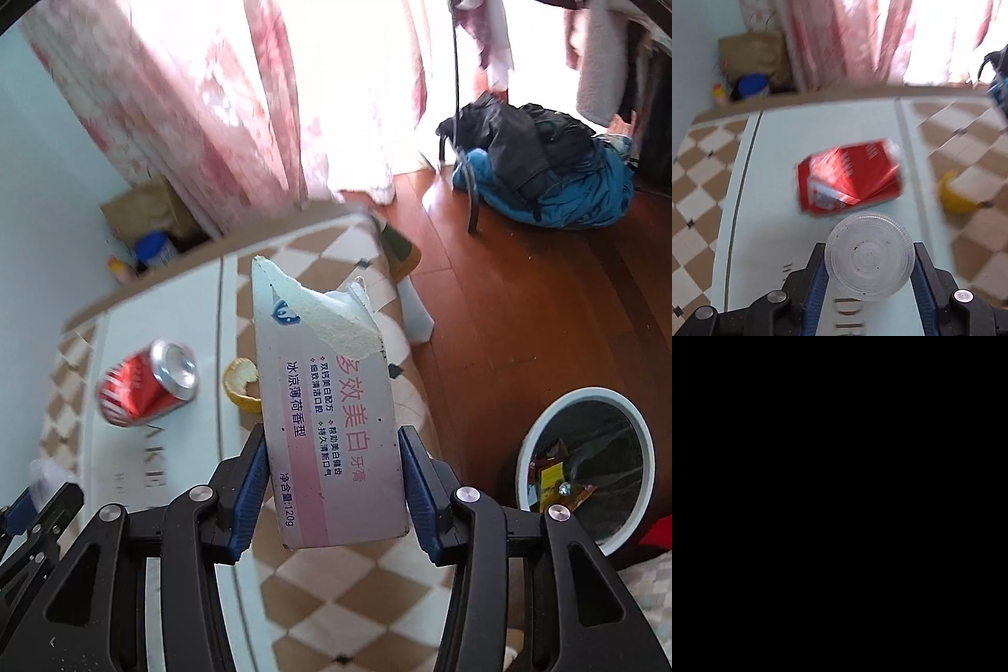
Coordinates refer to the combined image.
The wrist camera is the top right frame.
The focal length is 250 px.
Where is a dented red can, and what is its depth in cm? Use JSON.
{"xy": [849, 181], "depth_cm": 24.1}
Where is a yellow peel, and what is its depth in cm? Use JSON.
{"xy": [954, 200], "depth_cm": 25.8}
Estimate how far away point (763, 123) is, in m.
0.363
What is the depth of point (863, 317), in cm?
21.4
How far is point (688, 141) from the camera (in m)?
0.357
